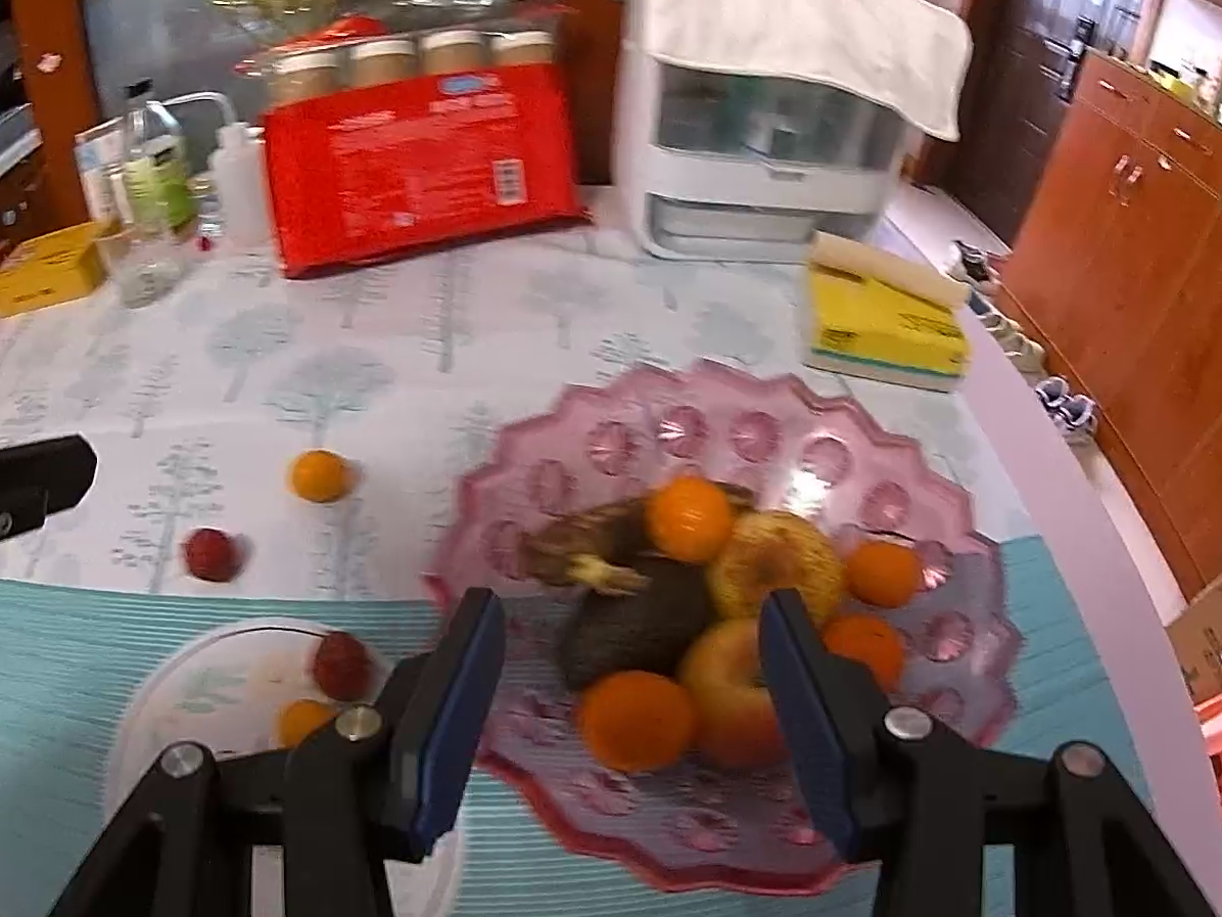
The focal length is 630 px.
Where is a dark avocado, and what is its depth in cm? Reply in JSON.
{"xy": [635, 631], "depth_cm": 25.4}
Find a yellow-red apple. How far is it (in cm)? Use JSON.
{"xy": [737, 692], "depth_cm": 23.6}
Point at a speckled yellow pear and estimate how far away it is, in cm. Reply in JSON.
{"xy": [772, 564], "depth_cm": 28.1}
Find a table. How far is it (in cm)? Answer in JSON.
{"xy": [425, 339], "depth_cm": 45.5}
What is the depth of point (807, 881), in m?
0.17
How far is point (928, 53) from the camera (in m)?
0.41
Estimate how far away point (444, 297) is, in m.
0.49
